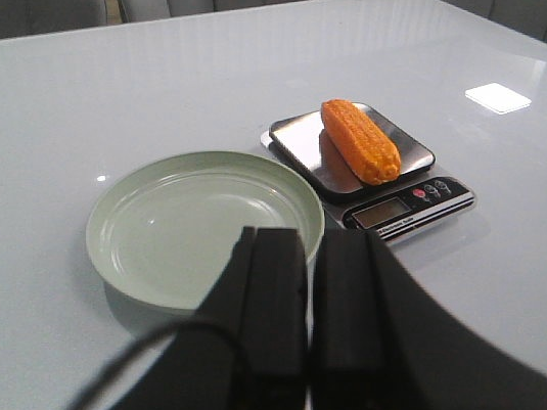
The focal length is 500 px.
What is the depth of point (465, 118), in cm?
67.4
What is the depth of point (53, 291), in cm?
39.3
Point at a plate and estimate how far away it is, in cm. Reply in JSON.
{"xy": [164, 230], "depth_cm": 44.6}
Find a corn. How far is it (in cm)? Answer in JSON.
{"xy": [368, 151], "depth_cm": 45.5}
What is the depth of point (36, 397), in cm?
32.6
